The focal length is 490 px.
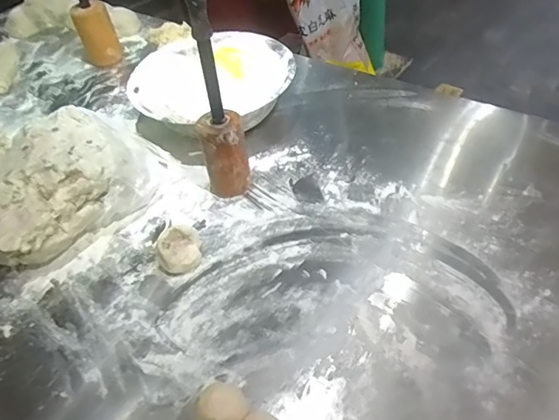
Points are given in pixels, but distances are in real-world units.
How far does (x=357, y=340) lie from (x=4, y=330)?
0.435m

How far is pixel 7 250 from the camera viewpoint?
65.8cm

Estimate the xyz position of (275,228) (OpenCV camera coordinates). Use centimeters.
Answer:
(-0.5, 2.6, 69.3)

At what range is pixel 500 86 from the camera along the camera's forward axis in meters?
2.179

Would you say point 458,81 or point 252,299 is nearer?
point 252,299

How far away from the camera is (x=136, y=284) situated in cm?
66.2

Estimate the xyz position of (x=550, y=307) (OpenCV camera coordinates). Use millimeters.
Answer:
(316, 114, 561)

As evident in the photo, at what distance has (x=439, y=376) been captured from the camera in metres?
0.527

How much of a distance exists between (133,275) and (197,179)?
0.196 metres

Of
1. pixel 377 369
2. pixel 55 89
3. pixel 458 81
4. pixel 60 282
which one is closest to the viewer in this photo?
pixel 377 369

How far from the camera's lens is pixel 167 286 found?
0.644m

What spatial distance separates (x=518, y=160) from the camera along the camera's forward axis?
72.1 centimetres

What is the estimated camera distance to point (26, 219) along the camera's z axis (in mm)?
674

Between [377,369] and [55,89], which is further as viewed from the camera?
[55,89]

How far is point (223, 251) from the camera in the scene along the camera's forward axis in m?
0.682

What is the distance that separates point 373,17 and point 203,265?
6.186 feet

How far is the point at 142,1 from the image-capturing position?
6.445 ft

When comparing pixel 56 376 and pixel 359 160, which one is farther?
pixel 359 160

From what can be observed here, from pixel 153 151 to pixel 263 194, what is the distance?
7.68 inches

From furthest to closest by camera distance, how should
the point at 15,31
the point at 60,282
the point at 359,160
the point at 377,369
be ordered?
the point at 15,31, the point at 359,160, the point at 60,282, the point at 377,369

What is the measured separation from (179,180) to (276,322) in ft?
1.004

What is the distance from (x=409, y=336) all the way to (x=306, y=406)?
14.0 centimetres

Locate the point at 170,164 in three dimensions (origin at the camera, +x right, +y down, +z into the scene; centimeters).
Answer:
(-17.3, -7.3, 79.6)
